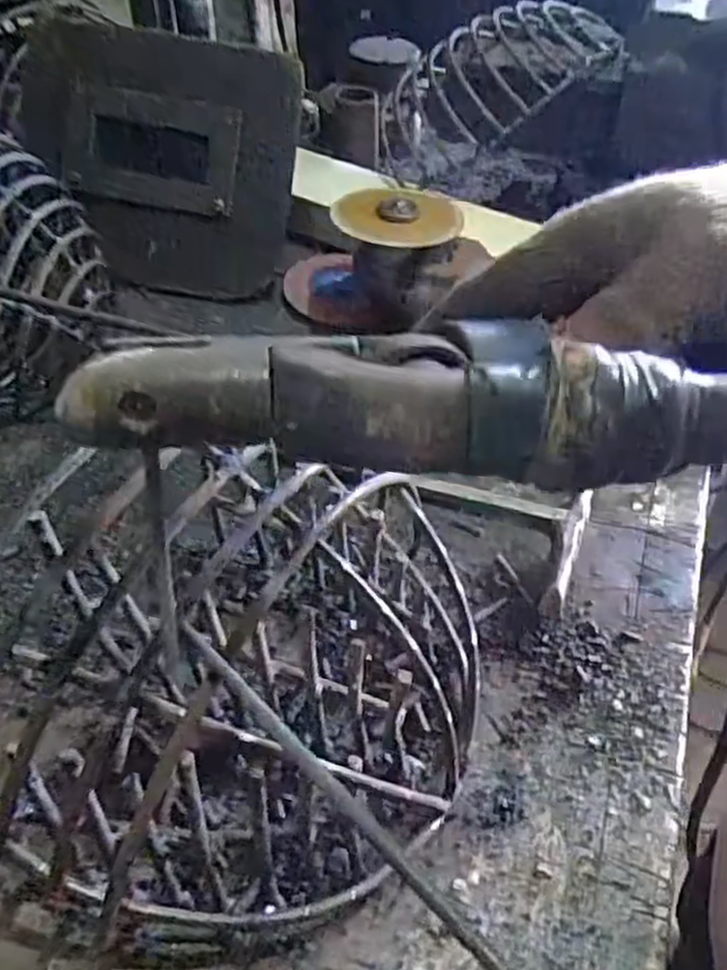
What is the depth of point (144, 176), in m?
0.580
